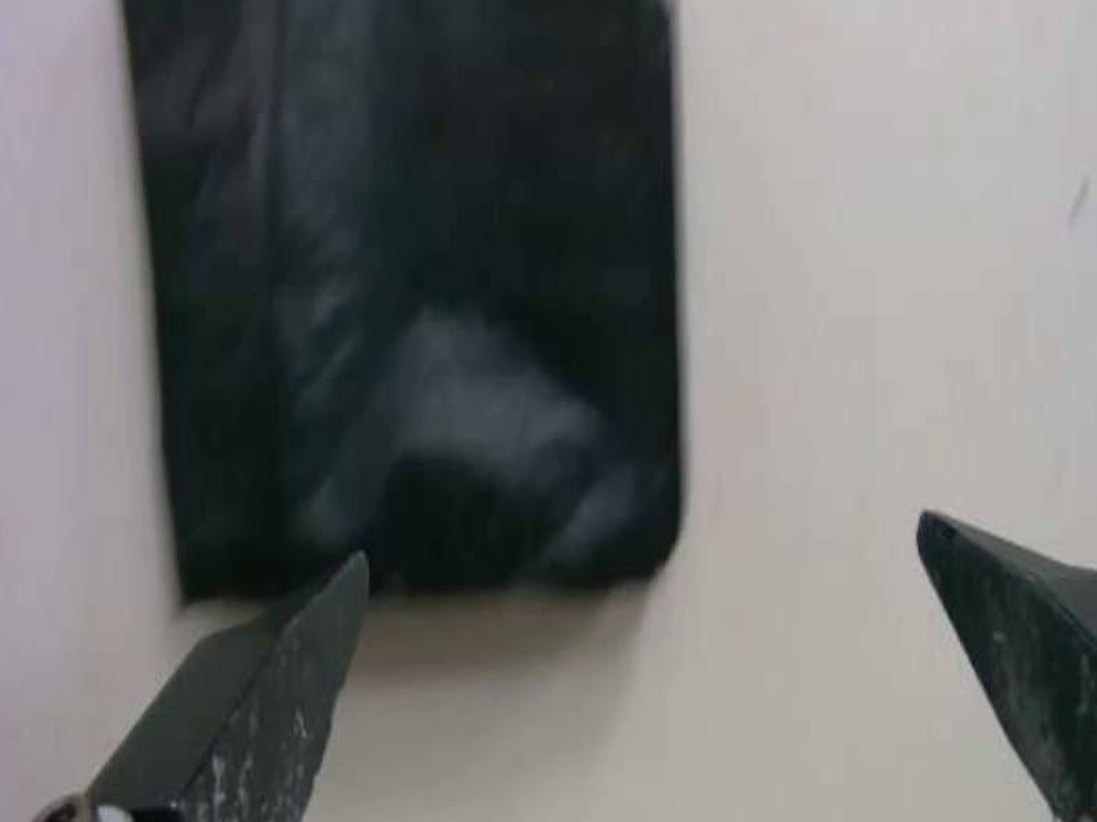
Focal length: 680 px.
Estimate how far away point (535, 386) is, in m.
0.415
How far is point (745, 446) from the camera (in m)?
0.475
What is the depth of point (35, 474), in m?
0.457
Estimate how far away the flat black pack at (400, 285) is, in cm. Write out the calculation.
Real size: about 31.6 cm
Opposite edges: (154, 290), (677, 280)
Size in the image = sqrt((677 - 154)^2 + (290 - 280)^2) = 523 px
Distance from the camera = focal length * real size / size in the image = 680 * 31.6 / 523 = 41.1 cm
